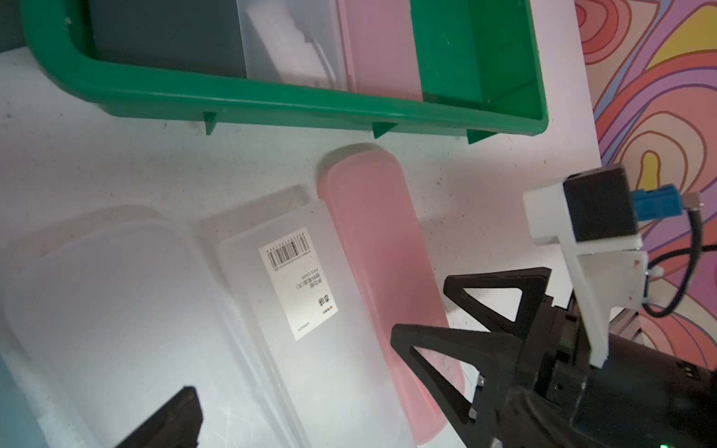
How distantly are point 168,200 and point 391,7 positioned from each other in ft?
0.727

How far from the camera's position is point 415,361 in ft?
0.677

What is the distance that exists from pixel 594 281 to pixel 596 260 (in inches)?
0.43

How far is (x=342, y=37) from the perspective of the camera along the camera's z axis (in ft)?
0.747

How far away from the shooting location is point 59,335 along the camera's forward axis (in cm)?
13.8

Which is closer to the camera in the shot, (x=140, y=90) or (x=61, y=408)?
(x=140, y=90)

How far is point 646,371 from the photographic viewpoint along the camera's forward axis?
0.169m

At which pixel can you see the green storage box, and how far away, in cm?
(240, 103), 13.9 cm

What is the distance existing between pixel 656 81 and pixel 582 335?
23.11 inches

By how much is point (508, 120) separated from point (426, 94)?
0.078 meters

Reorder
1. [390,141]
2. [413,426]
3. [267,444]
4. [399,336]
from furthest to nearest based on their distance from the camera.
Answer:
[390,141] > [413,426] > [399,336] > [267,444]

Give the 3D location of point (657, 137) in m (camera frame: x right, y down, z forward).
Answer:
(0.505, -0.137, 0.545)

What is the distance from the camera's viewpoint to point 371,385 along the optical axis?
210 mm

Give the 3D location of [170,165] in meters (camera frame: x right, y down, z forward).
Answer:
(-0.106, -0.031, 0.173)

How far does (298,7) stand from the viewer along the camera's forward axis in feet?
0.684

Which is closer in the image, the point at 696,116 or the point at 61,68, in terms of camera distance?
the point at 61,68

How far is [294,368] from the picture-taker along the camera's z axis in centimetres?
18.0

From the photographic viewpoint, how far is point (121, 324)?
15.2 cm
